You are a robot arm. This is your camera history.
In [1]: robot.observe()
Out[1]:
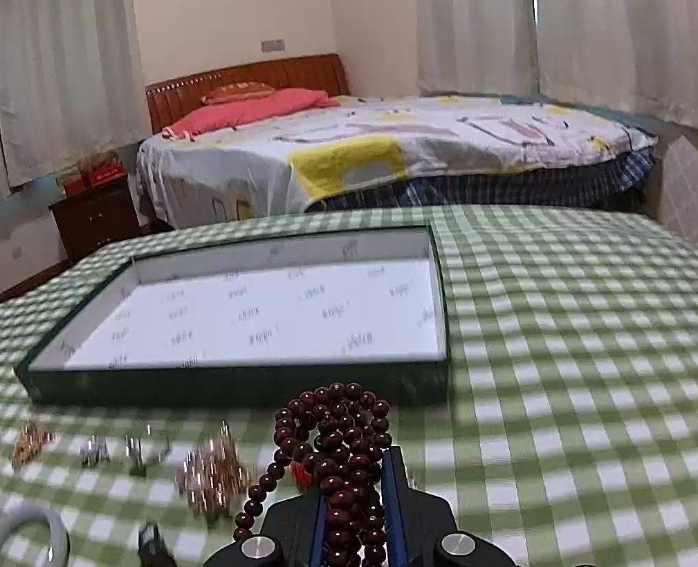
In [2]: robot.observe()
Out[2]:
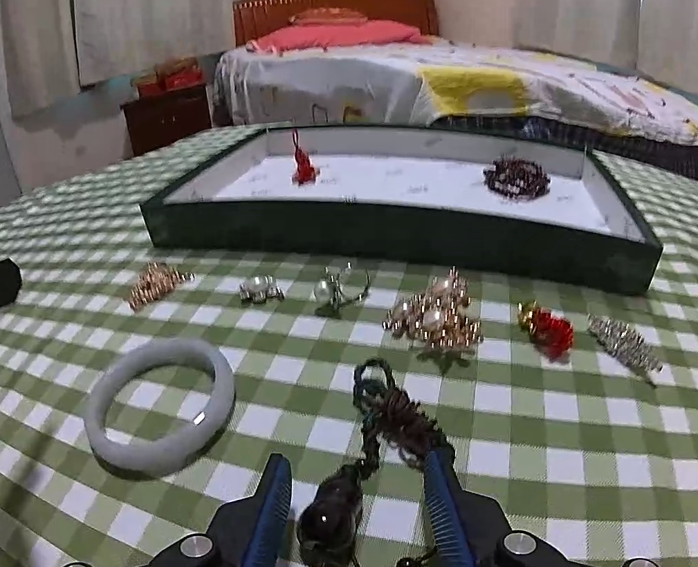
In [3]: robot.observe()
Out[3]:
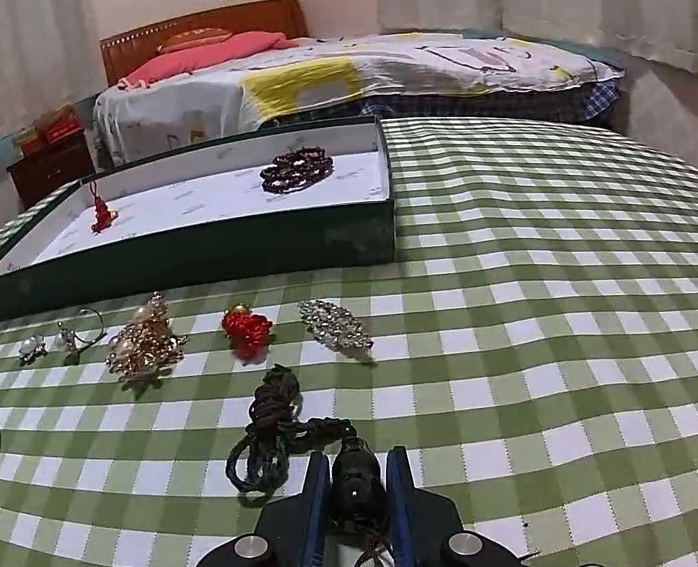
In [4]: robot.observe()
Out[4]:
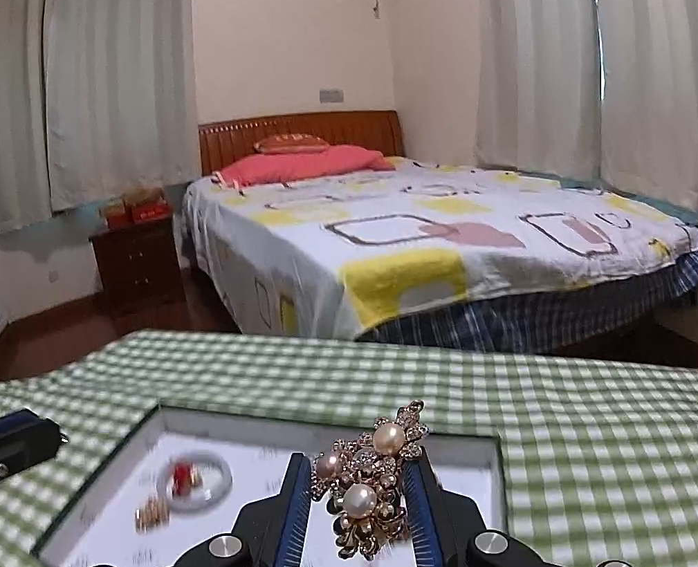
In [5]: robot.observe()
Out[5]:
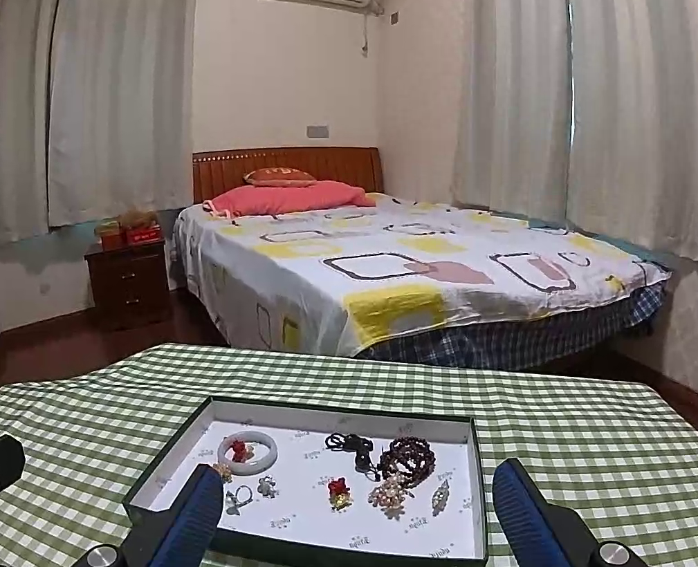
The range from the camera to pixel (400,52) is 2.8 metres.
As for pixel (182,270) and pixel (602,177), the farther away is pixel (182,270).
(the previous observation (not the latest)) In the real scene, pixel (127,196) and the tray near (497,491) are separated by 2.4 metres, point to point.
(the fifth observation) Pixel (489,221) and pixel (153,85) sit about 2.1 metres from each other.
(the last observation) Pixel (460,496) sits 0.4 metres from the camera.
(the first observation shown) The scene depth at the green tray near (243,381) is 0.2 metres.
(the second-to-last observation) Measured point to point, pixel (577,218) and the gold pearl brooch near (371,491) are 1.2 metres apart.
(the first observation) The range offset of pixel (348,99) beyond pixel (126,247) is 2.0 metres.
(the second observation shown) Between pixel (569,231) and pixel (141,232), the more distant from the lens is pixel (141,232).
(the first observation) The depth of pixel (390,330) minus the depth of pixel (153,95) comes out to -1.9 metres.
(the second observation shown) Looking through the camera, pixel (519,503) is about 0.1 metres away.
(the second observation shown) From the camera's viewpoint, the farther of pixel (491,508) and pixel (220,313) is pixel (220,313).
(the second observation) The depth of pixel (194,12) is 2.0 metres.
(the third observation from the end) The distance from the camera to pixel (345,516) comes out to 0.1 metres.
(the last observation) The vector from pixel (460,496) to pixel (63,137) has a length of 2.6 metres.
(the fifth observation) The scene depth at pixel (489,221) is 2.0 metres.
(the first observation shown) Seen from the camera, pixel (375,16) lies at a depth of 2.4 metres.
